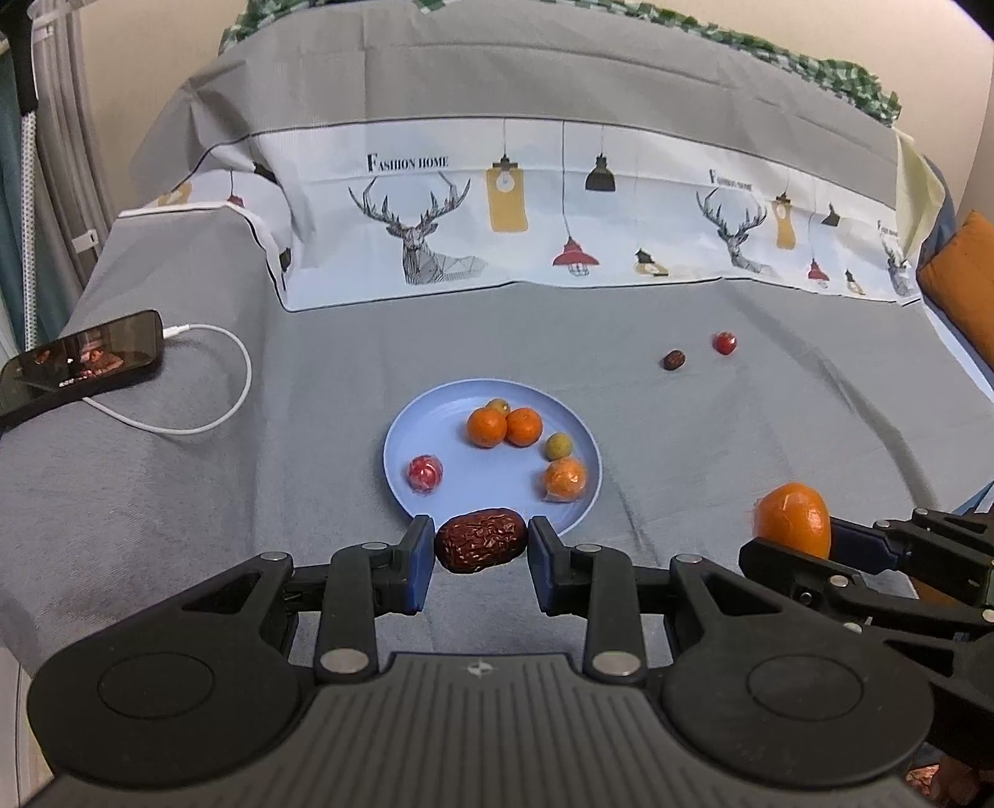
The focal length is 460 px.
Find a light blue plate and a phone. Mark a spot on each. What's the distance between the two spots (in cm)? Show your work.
Light blue plate: at (502, 475), depth ≈ 42.6 cm
Phone: at (115, 355), depth ≈ 26.0 cm
Gap across the image ≈ 30.6 cm
Depth gap = 42.6 - 26.0 = 16.6 cm
Distance = √(gap across the image² + depth gap²) = √(30.6² + 16.6²) = 34.8 cm
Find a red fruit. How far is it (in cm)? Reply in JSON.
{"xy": [726, 340], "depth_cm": 58.6}
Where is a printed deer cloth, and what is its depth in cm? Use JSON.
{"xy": [395, 209], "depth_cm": 65.8}
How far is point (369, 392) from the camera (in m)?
0.494
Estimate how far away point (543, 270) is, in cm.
68.9
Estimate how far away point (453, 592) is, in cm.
34.9
